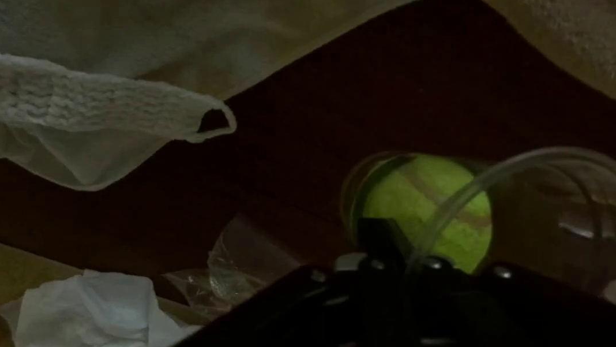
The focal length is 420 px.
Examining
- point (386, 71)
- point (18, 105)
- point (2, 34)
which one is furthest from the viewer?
point (386, 71)

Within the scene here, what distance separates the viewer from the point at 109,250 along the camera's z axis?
38.5cm

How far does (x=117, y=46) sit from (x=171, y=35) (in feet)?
0.10

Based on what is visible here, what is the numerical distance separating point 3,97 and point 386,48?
23.4 cm

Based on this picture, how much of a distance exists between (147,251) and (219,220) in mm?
78

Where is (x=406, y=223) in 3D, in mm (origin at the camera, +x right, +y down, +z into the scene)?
(40, 20, 170)

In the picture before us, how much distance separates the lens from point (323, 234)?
0.40 metres

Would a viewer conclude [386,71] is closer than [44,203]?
Yes

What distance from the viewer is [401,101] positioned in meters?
0.32

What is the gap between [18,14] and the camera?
0.699 ft

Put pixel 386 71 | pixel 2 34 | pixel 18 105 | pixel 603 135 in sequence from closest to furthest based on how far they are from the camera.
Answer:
1. pixel 2 34
2. pixel 18 105
3. pixel 386 71
4. pixel 603 135

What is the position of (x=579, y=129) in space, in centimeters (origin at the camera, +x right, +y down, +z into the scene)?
(21.7, -3.5, 34.1)

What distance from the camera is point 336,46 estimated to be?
28.9 centimetres

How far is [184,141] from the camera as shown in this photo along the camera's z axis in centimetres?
32.3

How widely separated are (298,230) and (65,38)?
236 mm

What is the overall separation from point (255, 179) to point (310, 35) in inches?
4.99

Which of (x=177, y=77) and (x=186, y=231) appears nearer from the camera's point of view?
(x=177, y=77)

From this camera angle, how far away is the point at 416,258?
12.9 centimetres

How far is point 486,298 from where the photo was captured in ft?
0.33

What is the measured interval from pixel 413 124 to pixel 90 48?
0.23 m

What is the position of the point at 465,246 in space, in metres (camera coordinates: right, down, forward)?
(0.066, 0.031, 0.176)

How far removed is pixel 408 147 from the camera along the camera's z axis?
0.34 metres

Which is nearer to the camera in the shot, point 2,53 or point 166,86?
point 2,53
